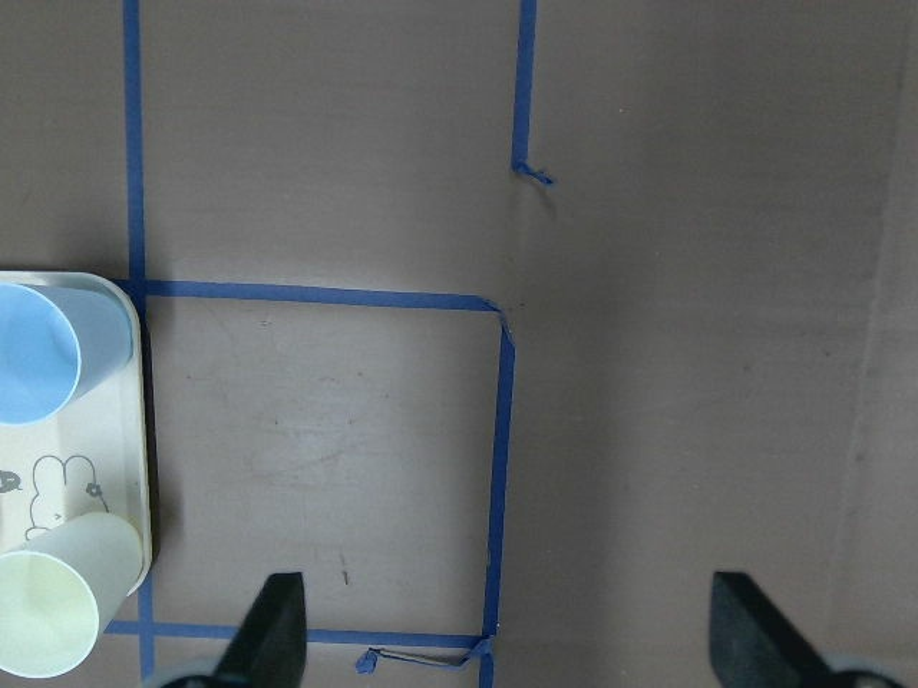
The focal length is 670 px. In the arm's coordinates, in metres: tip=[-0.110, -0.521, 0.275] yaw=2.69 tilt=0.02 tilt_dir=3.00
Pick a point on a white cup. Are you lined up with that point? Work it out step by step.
White cup: pixel (43, 619)
Where the gripper would land: (475, 387)
Error right in the picture ≈ -0.276 m
Error up in the picture ≈ -0.137 m
Picture right, in the arm's axes = (cos(yaw), sin(yaw)) = (cos(2.69), sin(2.69)) = (-0.900, 0.436)
Picture up, in the arm's axes = (-sin(yaw), cos(yaw)) = (-0.436, -0.900)
Move = error right × picture right + error up × picture up = -0.276 × (-0.900, 0.436) + (-0.137) × (-0.436, -0.900) = (0.308, 0.003) m
Goal = tip + move = (-0.110, -0.521) + (0.308, 0.003) = (0.198, -0.518) m
Distance to move = √(0.308² + 0.003²) = 0.308 m
Lined up (within 0.02 m)? 0.308 ≥ 0.02, so no
